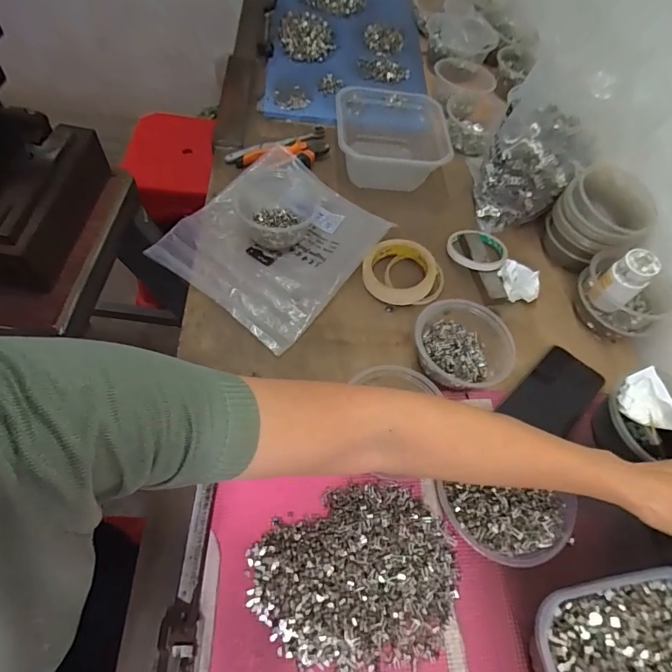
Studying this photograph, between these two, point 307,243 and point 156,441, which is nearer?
point 156,441

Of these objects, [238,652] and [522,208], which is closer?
[238,652]

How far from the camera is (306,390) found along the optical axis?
30.3 centimetres

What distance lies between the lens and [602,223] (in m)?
0.57

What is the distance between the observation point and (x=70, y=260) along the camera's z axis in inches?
23.14

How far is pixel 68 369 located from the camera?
208mm

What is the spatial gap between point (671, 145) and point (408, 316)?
1.284 feet

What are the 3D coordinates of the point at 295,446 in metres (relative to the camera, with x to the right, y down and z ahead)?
(-0.027, 0.073, 0.281)

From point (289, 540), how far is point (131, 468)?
232 mm

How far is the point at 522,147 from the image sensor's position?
0.59m

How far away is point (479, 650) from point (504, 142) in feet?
2.02

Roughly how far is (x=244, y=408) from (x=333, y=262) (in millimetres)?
357

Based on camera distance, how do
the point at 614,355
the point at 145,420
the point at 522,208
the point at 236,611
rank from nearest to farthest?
the point at 145,420
the point at 236,611
the point at 614,355
the point at 522,208

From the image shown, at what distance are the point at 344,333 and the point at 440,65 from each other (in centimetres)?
58.7

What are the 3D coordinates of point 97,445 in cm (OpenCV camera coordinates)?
(-11.5, 5.3, 20.6)

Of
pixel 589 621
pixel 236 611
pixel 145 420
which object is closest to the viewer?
pixel 145 420

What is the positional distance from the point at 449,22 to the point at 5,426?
0.98 m

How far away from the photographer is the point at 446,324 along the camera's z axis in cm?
53.2

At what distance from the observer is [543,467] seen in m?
0.34

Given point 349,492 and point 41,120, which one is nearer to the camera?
point 349,492

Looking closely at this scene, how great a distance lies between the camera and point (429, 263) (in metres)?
0.58

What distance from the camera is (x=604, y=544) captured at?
0.44 meters

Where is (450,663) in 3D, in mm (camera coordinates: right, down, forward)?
(102, 291, 379)
